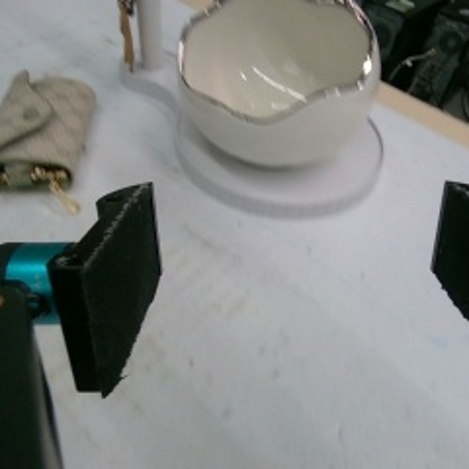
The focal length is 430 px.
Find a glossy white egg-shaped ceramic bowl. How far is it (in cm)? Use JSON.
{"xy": [280, 83], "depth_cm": 33.2}
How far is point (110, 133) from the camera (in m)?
0.34
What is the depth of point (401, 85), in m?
1.62
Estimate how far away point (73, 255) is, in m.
0.07
